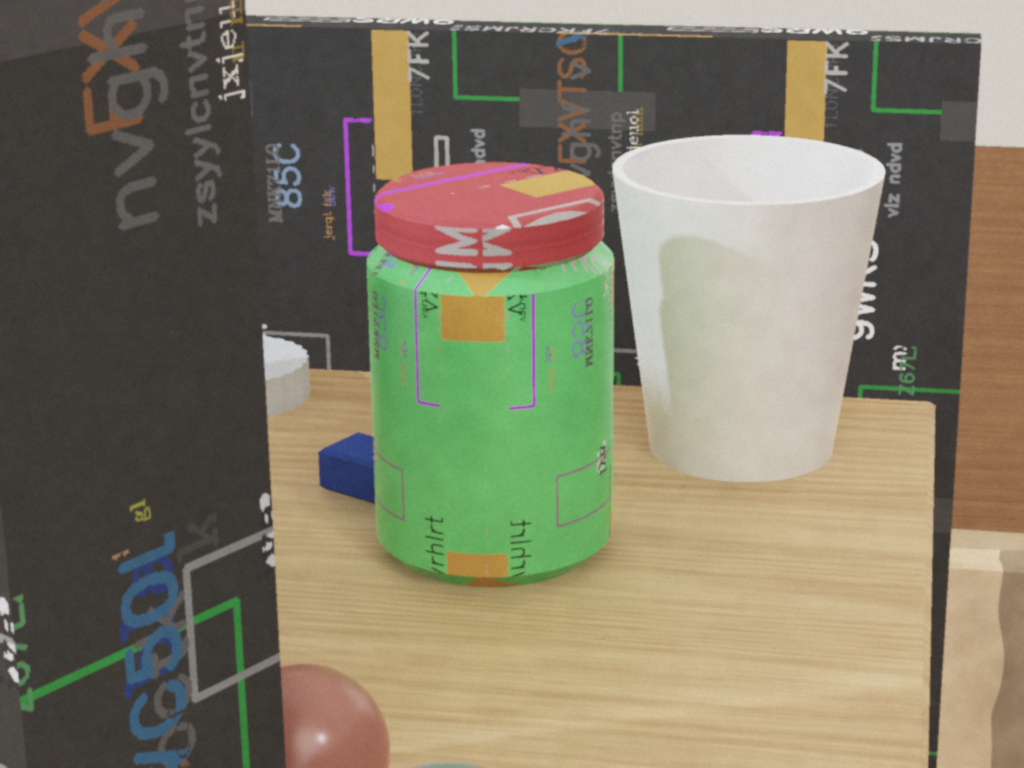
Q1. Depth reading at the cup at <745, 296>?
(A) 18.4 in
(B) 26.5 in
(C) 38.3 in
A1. (B) 26.5 in

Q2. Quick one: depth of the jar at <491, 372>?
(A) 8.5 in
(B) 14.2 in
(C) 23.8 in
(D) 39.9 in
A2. (C) 23.8 in

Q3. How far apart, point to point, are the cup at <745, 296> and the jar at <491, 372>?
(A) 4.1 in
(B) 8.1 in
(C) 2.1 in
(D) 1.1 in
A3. (A) 4.1 in

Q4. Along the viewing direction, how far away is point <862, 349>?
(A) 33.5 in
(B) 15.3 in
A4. (A) 33.5 in

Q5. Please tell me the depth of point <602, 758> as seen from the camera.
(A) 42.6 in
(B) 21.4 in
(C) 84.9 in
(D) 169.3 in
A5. (B) 21.4 in

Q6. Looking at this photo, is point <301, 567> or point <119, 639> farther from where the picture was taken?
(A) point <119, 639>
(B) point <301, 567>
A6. (B) point <301, 567>

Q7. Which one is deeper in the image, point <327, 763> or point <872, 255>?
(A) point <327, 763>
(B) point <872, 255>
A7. (B) point <872, 255>

